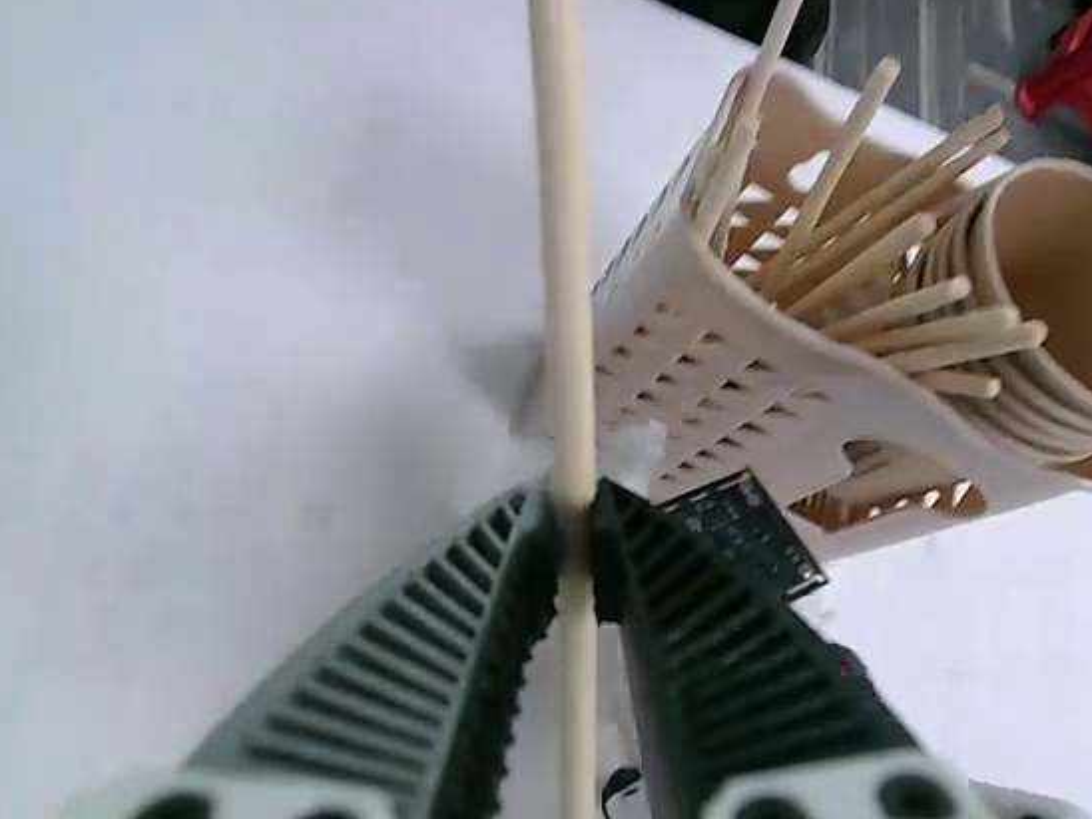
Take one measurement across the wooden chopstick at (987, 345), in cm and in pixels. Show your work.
True size ≈ 3.7 cm
Opposite edges: (897, 367), (1044, 332)
Size in pixels = sqrt((1044 - 897)^2 + (367 - 332)^2) = 151 px
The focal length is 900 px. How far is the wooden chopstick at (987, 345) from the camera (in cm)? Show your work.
Distance = focal length * true size / size in pixels = 900 * 3.7 / 151 = 22.1 cm
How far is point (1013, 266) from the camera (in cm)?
27.4
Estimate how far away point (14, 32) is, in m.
0.343
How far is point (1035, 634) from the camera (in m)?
0.413
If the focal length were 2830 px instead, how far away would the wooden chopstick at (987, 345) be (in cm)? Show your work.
Distance = focal length * true size / size in pixels = 2830 * 3.7 / 151 = 69.3 cm
